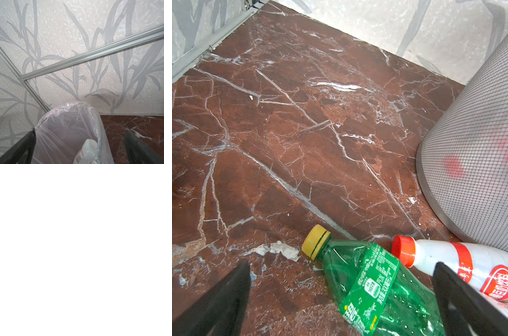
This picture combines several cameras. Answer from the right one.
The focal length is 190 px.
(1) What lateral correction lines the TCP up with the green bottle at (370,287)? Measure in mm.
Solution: 28 mm right
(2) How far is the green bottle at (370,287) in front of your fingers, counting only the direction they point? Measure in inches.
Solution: 1.8 in
